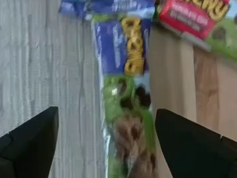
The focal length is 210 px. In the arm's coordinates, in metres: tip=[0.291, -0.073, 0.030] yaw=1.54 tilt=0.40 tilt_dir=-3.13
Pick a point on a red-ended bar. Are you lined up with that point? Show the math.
Red-ended bar: at (222, 28)
Spot straight below the gripper: (111, 118)
Offset right in the picture ≈ 0.065 m
Offset up in the picture ≈ 0.051 m
Picture right, in the arm's axes = (cos(yaw), sin(yaw)) = (cos(1.54), sin(1.54)) = (0.031, 1.000)
Picture up, in the arm's axes = (-sin(yaw), cos(yaw)) = (-1.000, 0.031)
Move = offset right × picture right + offset up × picture up = 0.065 × (0.031, 1.000) + 0.051 × (-1.000, 0.031) = (-0.049, 0.067) m
Target = tip + move = (0.291, -0.073) + (-0.049, 0.067) = (0.242, -0.006) m
Length of the move = √((-0.049)² + 0.067²) = 0.083 m
Lined up (within 0.02 m)? 0.083 ≥ 0.02, so no
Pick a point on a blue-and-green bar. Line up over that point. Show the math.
Blue-and-green bar: at (127, 87)
Spot straight below the gripper: (111, 118)
Offset right in the picture ≈ 0.009 m
Offset up in the picture ≈ 0.017 m
Picture right, in the arm's axes = (cos(yaw), sin(yaw)) = (cos(1.54), sin(1.54)) = (0.031, 1.000)
Picture up, in the arm's axes = (-sin(yaw), cos(yaw)) = (-1.000, 0.031)
Move = offset right × picture right + offset up × picture up = 0.009 × (0.031, 1.000) + 0.017 × (-1.000, 0.031) = (-0.017, 0.010) m
Target = tip + move = (0.291, -0.073) + (-0.017, 0.010) = (0.274, -0.063) m
Length of the move = √((-0.017)² + 0.010²) = 0.01972 m
Lined up to begin with (within 0.02 m)? 0.01972 < 0.02, so yes
